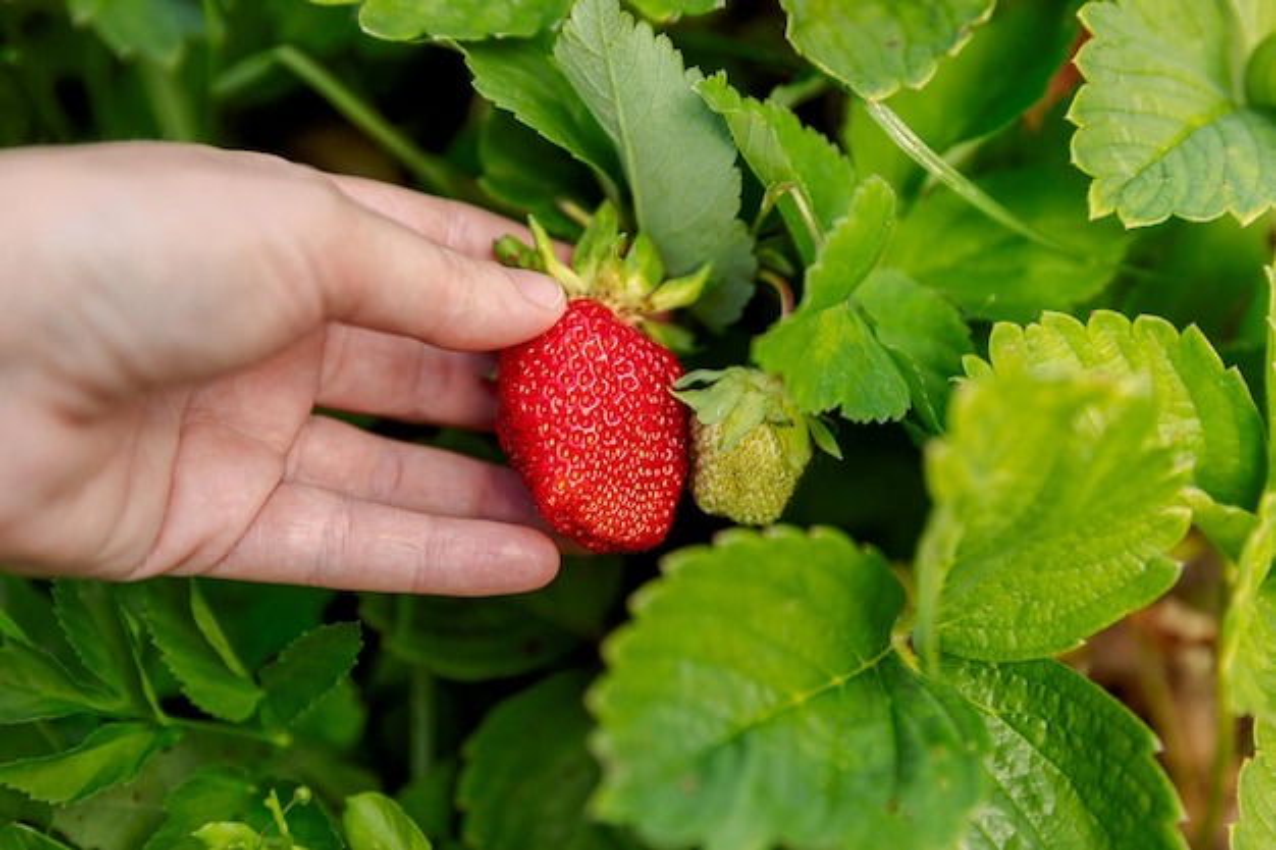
> What would a ruler say the strawberry calyx at (614,274) is, lengthwise? Report lengths in inches.
1.4
> open gripper how much for the green unripe strawberry at (747,443)? Report lengths in inches.
0.9
> What is the maximum extent of the red ripe strawberry at (596,429)? Report lengths in inches.
1.7
> How wide must the gripper open to fit around the red ripe strawberry at (596,429)? Report lengths in inches.
1.2
> distance from camera to the green unripe strawberry at (747,443)? Report lengths in inches.
13.1
